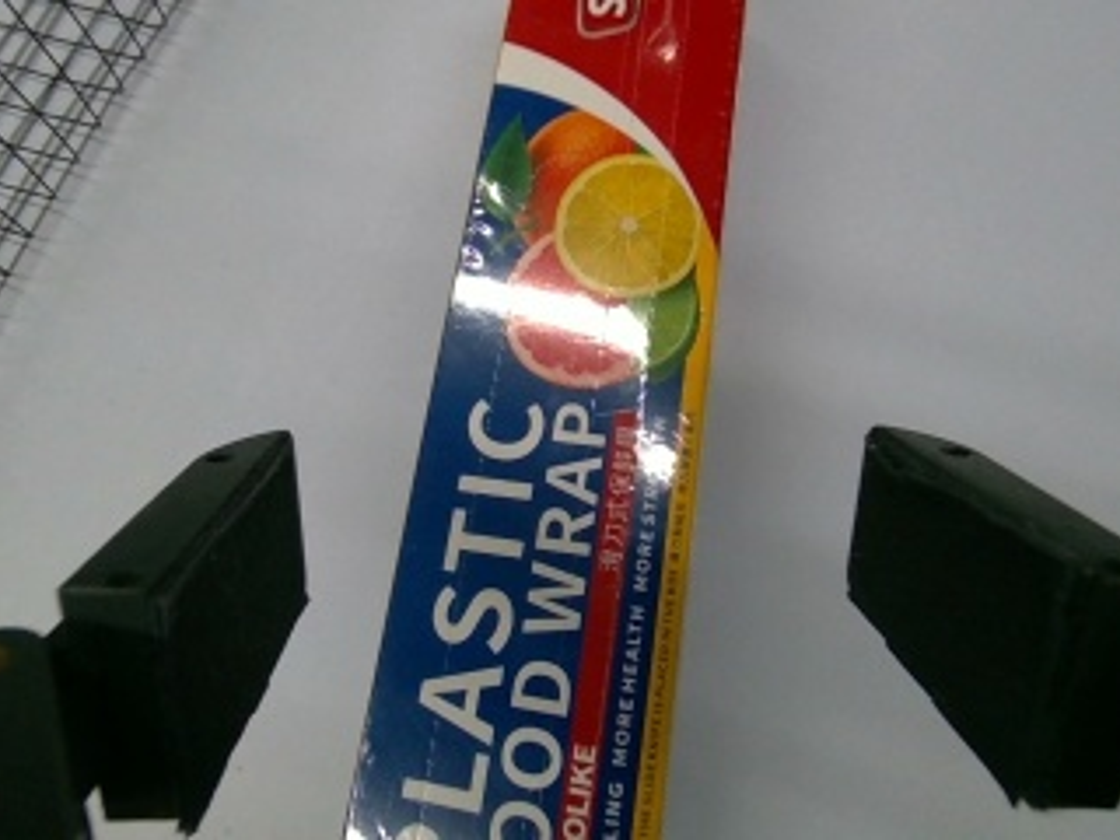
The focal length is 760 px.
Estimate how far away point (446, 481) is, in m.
0.139
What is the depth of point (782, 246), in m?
0.213
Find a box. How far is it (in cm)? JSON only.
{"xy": [526, 673], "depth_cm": 12.8}
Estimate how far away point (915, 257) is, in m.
0.209
